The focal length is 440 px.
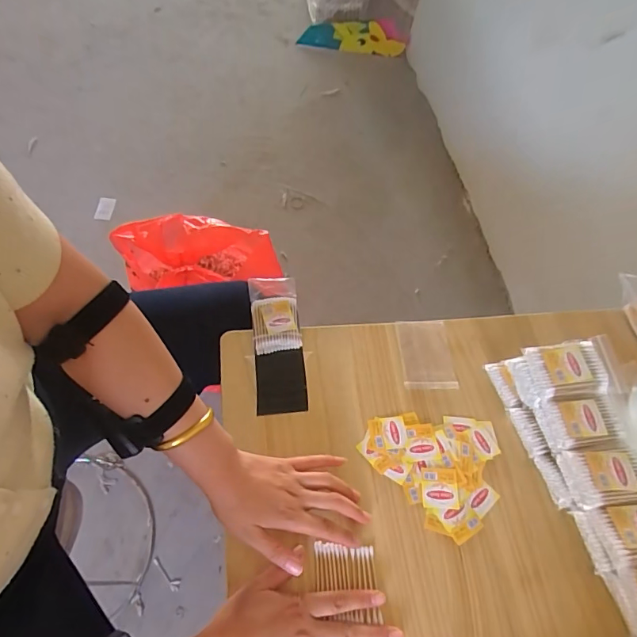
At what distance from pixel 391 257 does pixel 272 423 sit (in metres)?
0.96

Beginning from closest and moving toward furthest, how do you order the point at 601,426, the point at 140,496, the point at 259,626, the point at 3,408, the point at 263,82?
1. the point at 3,408
2. the point at 259,626
3. the point at 601,426
4. the point at 140,496
5. the point at 263,82

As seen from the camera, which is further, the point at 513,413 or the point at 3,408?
the point at 513,413

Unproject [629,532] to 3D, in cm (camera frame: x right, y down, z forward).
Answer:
(29.4, 20.5, 43.6)

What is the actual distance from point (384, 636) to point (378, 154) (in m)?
1.47

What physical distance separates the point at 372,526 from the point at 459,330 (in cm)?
29.2

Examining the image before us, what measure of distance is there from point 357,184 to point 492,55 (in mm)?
605

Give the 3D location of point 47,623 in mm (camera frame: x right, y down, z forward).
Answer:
(-261, 294, 389)

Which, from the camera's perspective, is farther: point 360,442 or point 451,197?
point 451,197

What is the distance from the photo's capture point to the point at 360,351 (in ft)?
1.95

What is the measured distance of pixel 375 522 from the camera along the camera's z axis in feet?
1.57

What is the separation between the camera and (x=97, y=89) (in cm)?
161.2

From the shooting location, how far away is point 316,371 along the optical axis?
1.877 ft

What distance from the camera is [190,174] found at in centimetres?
145.1

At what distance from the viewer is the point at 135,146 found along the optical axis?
1.47 meters

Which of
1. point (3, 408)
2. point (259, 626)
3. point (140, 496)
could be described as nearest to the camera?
point (3, 408)

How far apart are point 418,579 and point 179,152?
56.92 inches

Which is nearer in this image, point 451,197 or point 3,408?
point 3,408

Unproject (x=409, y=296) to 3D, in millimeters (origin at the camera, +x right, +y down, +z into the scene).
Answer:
(258, -59, 1312)

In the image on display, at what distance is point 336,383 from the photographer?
568 millimetres

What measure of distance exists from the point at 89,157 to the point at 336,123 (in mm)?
845

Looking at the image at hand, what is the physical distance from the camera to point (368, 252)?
4.585ft

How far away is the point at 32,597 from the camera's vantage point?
0.40 m
